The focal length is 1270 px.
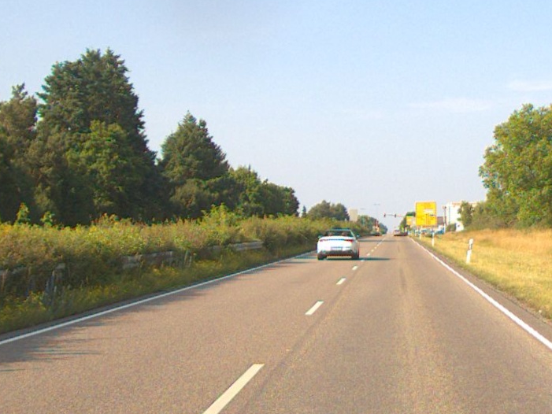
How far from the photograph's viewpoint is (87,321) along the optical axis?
20.9 m

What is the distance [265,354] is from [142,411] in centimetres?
462

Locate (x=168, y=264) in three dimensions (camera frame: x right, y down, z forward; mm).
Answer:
(-2930, 1509, 35797)

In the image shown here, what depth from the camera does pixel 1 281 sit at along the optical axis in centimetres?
2099

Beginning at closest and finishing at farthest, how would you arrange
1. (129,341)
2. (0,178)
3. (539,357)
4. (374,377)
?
1. (374,377)
2. (539,357)
3. (129,341)
4. (0,178)

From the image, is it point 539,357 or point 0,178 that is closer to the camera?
point 539,357

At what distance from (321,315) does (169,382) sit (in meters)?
9.53

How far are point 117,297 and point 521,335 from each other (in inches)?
419

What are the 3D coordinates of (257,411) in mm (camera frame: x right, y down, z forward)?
(-156, 1627, 10679)

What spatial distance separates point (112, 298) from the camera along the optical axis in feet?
84.2

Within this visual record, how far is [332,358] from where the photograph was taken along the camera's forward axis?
584 inches

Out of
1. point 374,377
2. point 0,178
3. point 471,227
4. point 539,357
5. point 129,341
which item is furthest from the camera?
point 0,178

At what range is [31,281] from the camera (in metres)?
22.1

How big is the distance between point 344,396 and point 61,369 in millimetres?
3631

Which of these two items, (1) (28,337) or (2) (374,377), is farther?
(1) (28,337)

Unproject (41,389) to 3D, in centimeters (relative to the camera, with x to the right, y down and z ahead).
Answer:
(-218, 164, 1228)

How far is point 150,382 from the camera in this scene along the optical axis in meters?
12.7

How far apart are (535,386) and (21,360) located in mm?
6054

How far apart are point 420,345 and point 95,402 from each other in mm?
6159

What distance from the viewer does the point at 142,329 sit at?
19.3 metres

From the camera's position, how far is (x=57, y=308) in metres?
22.2

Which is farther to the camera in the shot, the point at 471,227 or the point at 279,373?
the point at 471,227

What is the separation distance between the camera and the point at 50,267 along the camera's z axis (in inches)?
923
